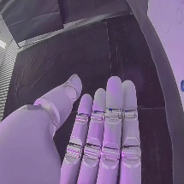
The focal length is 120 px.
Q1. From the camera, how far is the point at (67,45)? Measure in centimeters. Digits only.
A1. 112.7

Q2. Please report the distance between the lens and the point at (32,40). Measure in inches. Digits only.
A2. 54.4

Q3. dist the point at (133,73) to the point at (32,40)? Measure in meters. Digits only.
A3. 1.264

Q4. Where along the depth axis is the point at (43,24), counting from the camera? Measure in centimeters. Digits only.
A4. 121.5

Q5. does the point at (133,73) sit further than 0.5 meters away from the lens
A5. yes

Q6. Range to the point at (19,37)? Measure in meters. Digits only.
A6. 1.268

